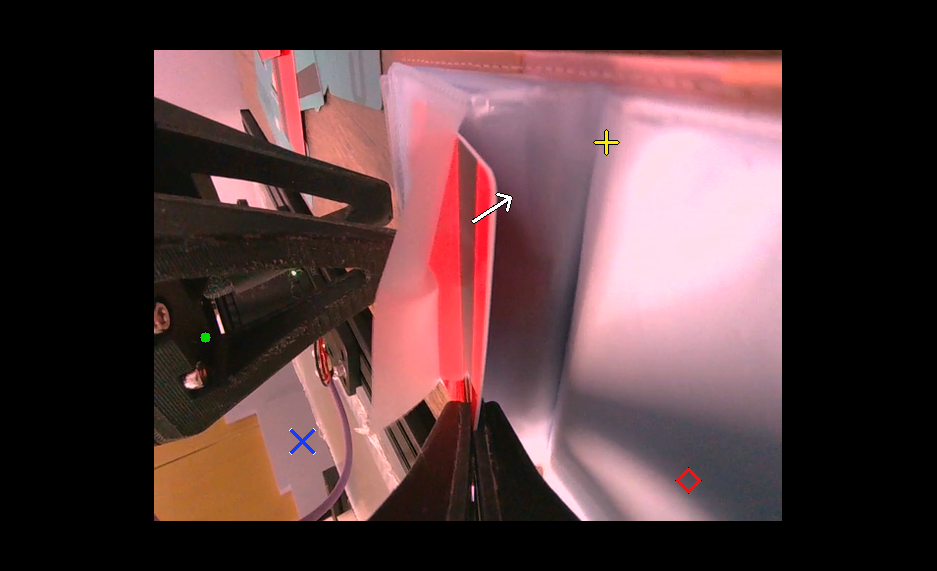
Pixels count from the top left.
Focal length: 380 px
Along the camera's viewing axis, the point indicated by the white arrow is four inches out.
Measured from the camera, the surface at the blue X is one hundred twenty-nine inches away.
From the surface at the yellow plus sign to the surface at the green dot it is four inches.
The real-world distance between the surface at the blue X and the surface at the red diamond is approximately one hundred forty-eight inches.
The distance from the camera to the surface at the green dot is four inches.
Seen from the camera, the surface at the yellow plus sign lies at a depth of three inches.
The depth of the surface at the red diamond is three inches.
